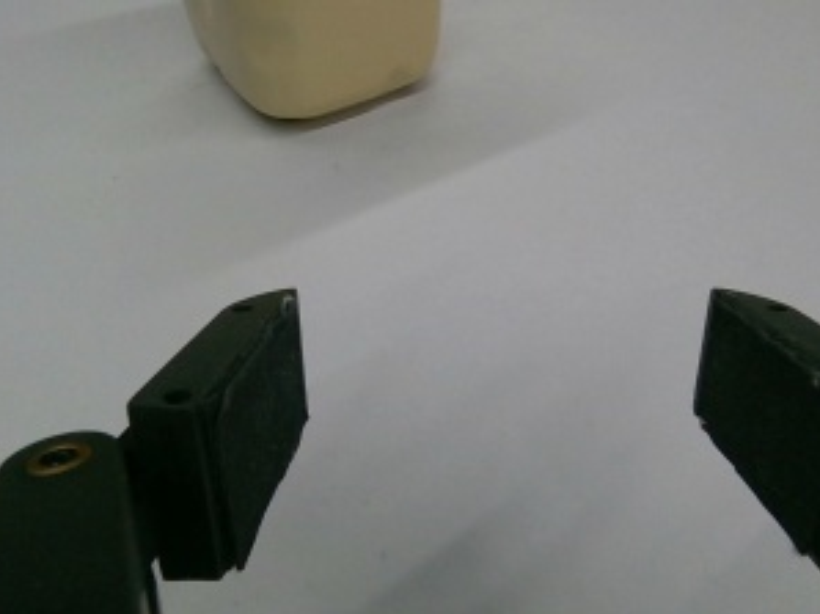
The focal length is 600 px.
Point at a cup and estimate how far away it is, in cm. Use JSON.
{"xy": [312, 50], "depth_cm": 20.7}
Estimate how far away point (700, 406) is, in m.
0.106
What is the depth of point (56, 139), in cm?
22.1
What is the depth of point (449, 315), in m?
0.182
